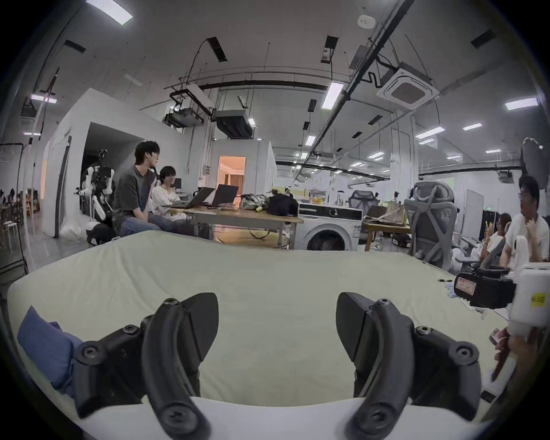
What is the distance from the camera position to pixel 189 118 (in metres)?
4.328

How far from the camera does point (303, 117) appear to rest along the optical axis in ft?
22.702

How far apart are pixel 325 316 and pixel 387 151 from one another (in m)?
8.533

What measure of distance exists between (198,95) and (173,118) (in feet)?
6.205

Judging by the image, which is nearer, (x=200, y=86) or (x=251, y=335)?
(x=251, y=335)

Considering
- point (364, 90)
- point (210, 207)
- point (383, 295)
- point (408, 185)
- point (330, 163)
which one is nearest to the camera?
point (383, 295)

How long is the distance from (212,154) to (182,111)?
87.13 inches

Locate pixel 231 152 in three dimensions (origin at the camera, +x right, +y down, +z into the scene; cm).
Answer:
(-170.9, -268.6, 594.2)

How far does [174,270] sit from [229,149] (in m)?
6.348

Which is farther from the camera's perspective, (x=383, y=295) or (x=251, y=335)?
(x=383, y=295)

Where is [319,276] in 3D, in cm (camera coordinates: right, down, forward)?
(18.1, 23.0, 63.2)

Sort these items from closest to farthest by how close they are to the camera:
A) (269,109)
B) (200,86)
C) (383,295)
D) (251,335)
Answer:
1. (251,335)
2. (383,295)
3. (200,86)
4. (269,109)

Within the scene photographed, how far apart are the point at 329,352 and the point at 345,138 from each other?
9905 mm

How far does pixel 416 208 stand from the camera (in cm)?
91.0

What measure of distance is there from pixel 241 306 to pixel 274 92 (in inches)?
282.73

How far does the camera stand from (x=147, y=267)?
0.472 meters

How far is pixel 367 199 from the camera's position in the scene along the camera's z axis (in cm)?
232.6

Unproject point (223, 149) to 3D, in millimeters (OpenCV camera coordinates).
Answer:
(-2058, -2828, 5912)

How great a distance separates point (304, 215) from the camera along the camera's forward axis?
4.306ft

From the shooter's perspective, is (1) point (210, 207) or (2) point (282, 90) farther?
(2) point (282, 90)

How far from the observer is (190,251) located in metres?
0.736

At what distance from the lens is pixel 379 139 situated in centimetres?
604.0

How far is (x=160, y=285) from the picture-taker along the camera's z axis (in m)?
0.399
